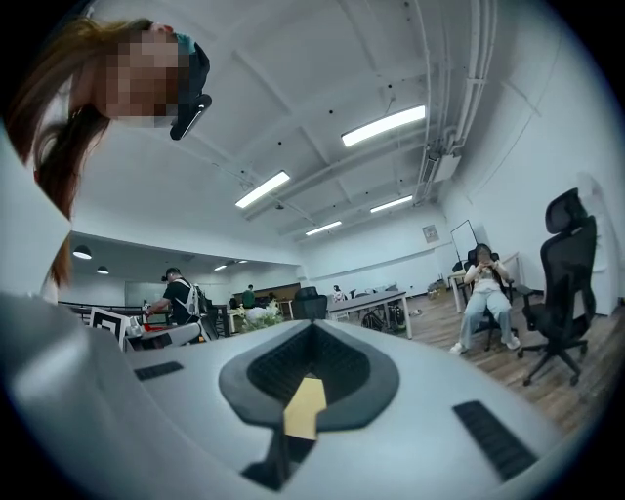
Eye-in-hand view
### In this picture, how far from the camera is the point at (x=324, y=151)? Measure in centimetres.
Around 255.2cm

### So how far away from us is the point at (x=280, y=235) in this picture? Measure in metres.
Around 5.184m

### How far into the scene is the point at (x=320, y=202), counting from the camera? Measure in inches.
Around 161.5in

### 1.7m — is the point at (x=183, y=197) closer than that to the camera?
Nope

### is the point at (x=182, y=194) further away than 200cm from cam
Yep

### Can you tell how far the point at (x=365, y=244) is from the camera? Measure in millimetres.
Around 4872mm

